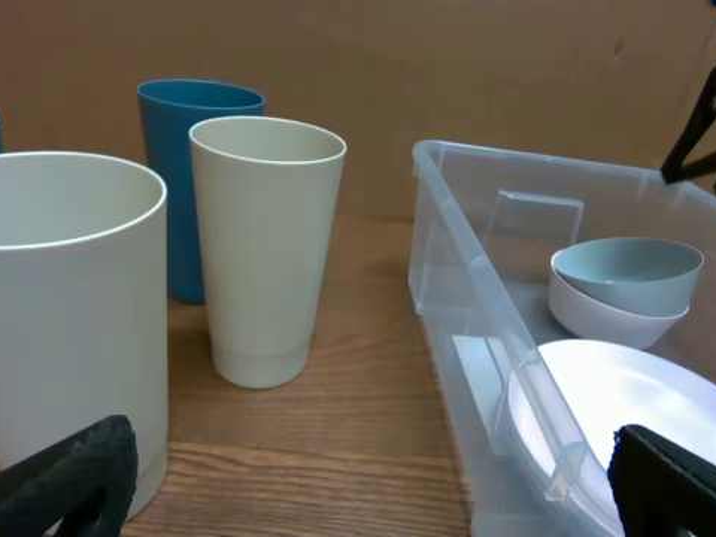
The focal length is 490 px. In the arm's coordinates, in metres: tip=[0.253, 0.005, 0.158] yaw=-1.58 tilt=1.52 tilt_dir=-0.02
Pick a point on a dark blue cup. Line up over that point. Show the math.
Dark blue cup: at (164, 109)
Spot straight below the gripper: below the picture
Offset right in the picture: about -0.139 m
Offset up in the picture: about 0.260 m
Picture right, in the arm's axes = (cos(yaw), sin(yaw)) = (cos(-1.58), sin(-1.58)) = (-0.009, -1.000)
Picture up, in the arm's axes = (-sin(yaw), cos(yaw)) = (1.000, -0.009)
Move = offset right * picture right + offset up * picture up = -0.139 * (-0.009, -1.000) + 0.260 * (1.000, -0.009) = (0.261, 0.137) m
Goal = tip + move = (0.253, 0.005) + (0.261, 0.137) = (0.514, 0.142) m
Length of the move = sqrt(0.261^2 + 0.137^2) = 0.295 m
Already lined up (within 0.02 m)? 0.295 >= 0.02, so no
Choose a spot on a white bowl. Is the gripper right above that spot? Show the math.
White bowl: at (592, 319)
Spot straight below the gripper: below the picture
Offset right in the picture: about 0.205 m
Offset up in the picture: about 0.269 m
Picture right, in the arm's axes = (cos(yaw), sin(yaw)) = (cos(-1.58), sin(-1.58)) = (-0.009, -1.000)
Picture up, in the arm's axes = (-sin(yaw), cos(yaw)) = (1.000, -0.009)
Move = offset right * picture right + offset up * picture up = 0.205 * (-0.009, -1.000) + 0.269 * (1.000, -0.009) = (0.267, -0.207) m
Goal = tip + move = (0.253, 0.005) + (0.267, -0.207) = (0.520, -0.202) m
Length of the move = sqrt(0.267^2 + (-0.207)^2) = 0.338 m
Lined up (within 0.02 m)? 0.338 >= 0.02, so no
